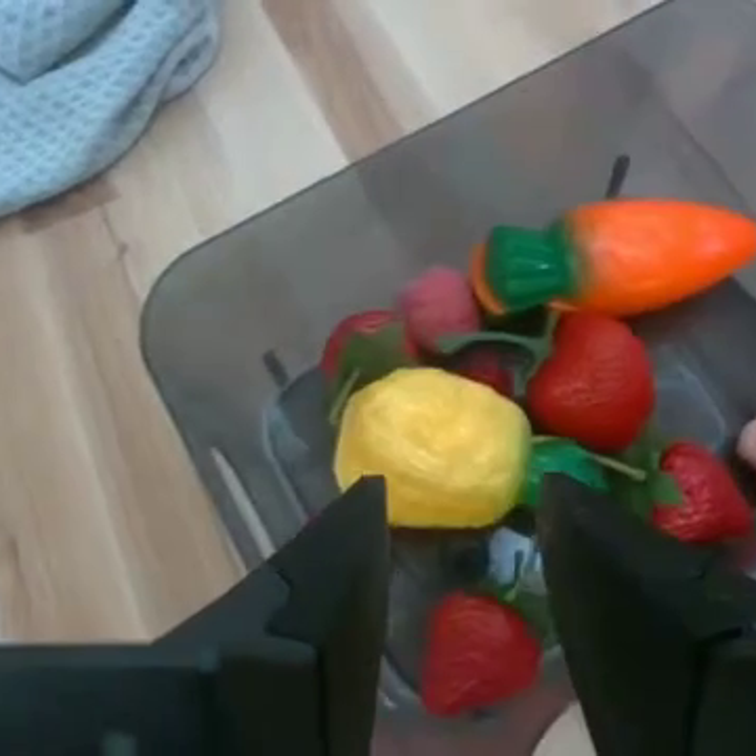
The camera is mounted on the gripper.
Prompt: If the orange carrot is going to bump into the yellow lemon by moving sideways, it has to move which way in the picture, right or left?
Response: Left

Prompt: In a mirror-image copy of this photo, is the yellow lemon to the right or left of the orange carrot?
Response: Right

